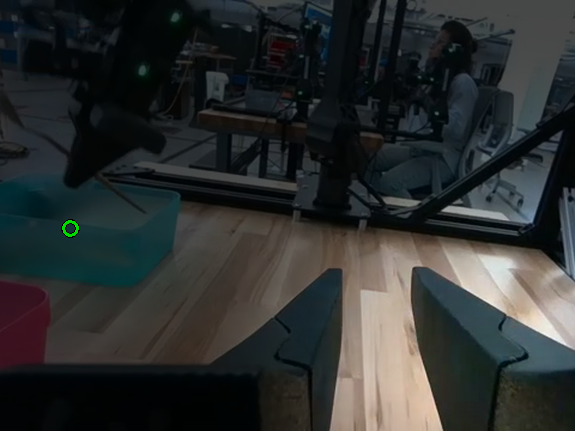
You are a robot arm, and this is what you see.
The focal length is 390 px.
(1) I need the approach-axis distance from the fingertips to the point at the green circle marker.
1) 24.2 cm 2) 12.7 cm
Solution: 1
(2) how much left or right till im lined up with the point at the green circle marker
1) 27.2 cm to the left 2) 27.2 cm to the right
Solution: 1
